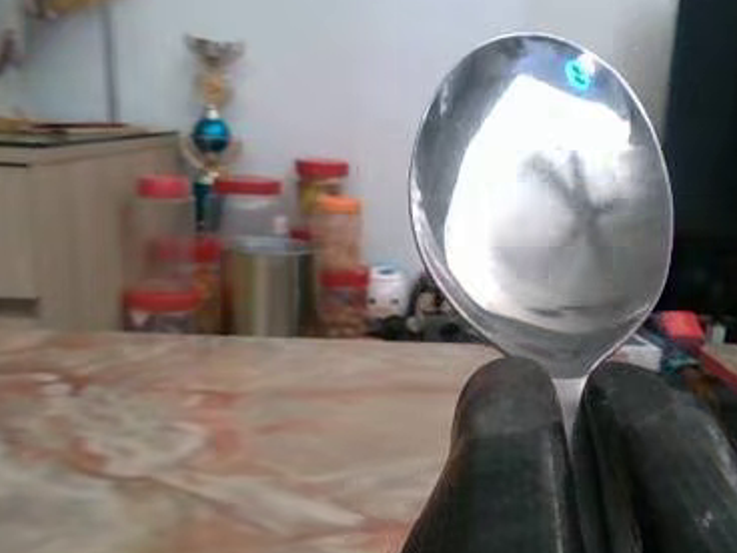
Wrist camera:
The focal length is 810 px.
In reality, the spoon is 1.9 in wide.
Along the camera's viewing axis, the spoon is 4.8 in out.
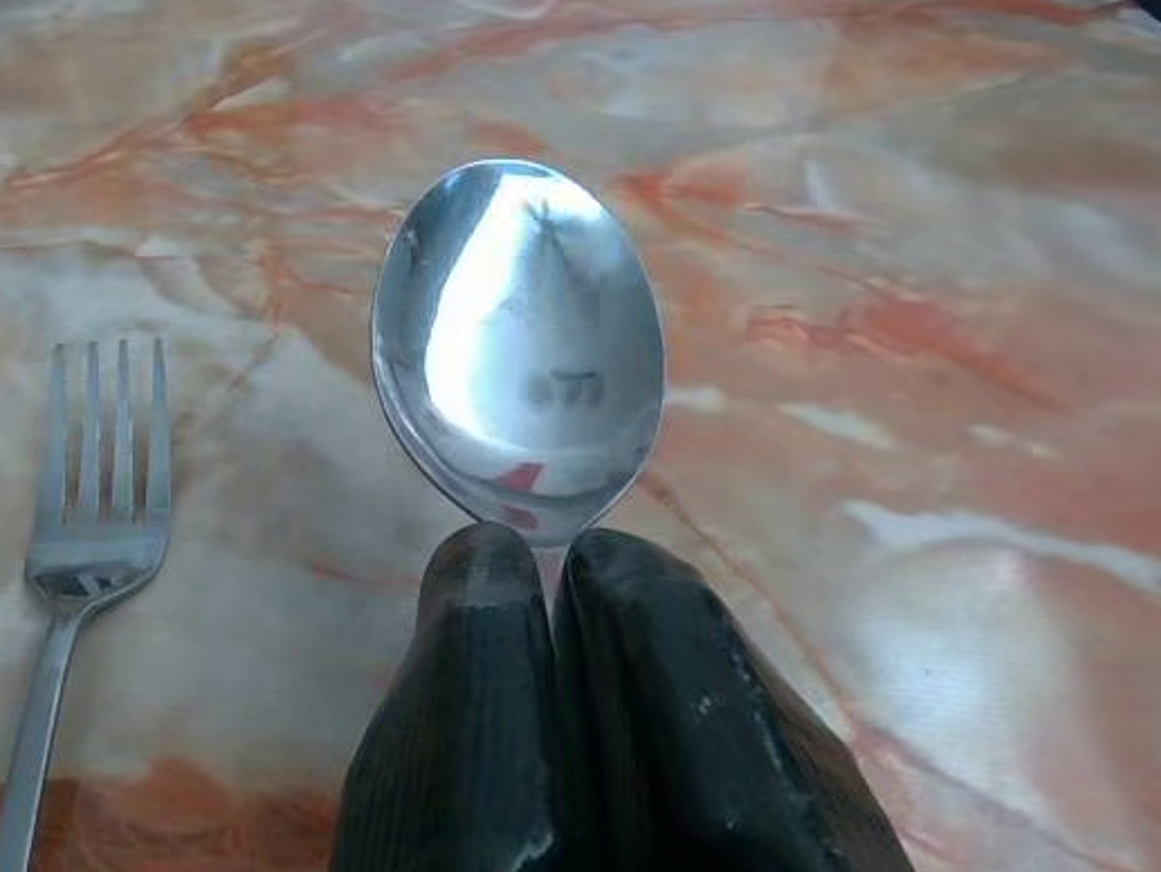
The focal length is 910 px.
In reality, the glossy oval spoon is 1.9 in wide.
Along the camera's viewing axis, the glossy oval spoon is 5.0 in out.
